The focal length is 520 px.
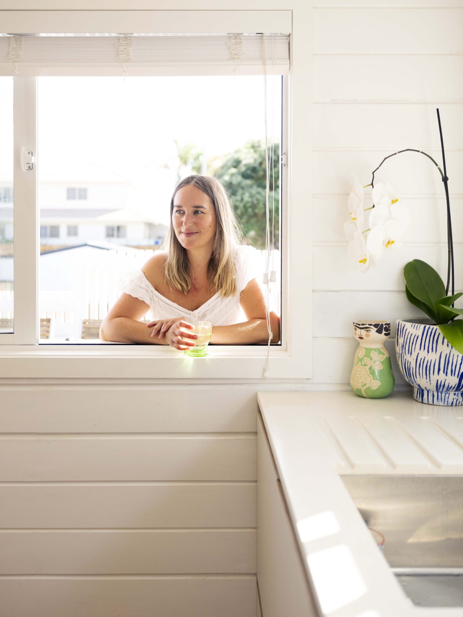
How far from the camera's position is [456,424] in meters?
1.22

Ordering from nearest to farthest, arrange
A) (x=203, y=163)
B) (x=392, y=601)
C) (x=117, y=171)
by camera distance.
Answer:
(x=392, y=601) → (x=117, y=171) → (x=203, y=163)

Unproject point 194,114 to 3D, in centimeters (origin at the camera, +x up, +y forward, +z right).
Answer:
(81, 214, -16)

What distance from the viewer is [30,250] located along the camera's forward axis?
1.51m

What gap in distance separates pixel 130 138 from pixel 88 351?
125cm

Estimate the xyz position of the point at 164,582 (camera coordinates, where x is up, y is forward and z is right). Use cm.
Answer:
(-80, 152, -20)

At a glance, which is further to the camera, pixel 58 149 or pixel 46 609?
pixel 58 149

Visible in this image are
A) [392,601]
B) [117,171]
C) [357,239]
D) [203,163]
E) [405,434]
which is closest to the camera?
[392,601]

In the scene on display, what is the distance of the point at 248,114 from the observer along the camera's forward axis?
69.0 inches

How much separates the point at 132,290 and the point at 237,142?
5222 millimetres

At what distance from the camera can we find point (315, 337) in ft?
4.88

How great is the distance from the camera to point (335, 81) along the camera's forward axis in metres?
1.44

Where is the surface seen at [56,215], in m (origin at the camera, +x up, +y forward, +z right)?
(0.55, 3.05, -1.04)

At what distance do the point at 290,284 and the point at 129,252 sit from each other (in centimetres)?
96

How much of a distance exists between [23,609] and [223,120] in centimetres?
183

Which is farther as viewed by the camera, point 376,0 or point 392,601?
point 376,0

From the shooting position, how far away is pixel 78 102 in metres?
2.03

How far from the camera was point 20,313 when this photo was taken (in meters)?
1.52

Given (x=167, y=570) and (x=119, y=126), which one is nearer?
(x=167, y=570)

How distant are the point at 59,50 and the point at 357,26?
0.83 meters

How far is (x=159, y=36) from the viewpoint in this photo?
142 centimetres

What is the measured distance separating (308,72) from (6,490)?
4.80 ft

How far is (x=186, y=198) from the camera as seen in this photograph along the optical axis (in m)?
1.78
